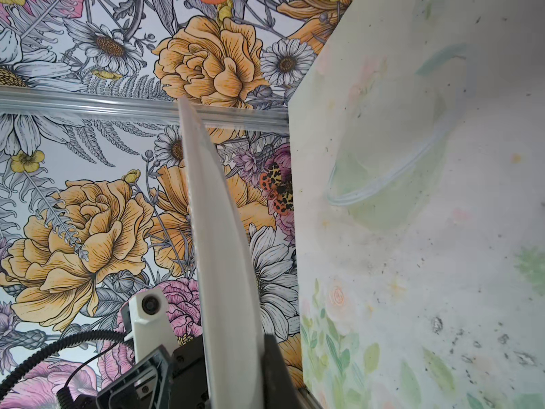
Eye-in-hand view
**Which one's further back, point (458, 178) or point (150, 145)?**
Point (150, 145)

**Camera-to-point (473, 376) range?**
~228 mm

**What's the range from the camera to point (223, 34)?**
~445 mm

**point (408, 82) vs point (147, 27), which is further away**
Point (147, 27)

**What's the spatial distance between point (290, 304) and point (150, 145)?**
~569 mm

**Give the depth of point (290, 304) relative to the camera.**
~650 mm

